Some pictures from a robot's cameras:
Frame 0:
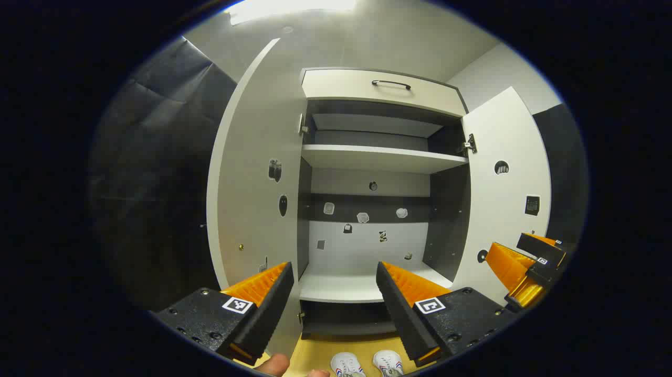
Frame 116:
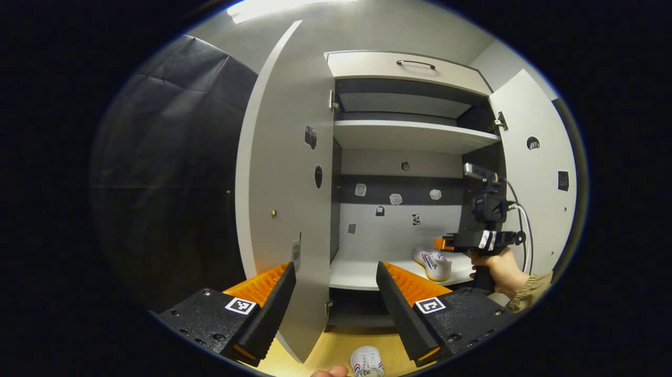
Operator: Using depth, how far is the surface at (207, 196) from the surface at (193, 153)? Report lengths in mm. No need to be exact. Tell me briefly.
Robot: Straight line: 187 millimetres.
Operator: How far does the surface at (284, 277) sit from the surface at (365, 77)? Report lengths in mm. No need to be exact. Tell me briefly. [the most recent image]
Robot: ~483 millimetres
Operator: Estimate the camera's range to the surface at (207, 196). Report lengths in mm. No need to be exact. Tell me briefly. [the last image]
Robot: I'd estimate 492 millimetres.
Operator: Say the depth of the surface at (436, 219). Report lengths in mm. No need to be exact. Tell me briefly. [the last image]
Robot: 530 millimetres, roughly.
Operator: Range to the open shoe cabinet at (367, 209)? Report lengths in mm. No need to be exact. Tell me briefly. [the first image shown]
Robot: Its depth is about 594 millimetres.
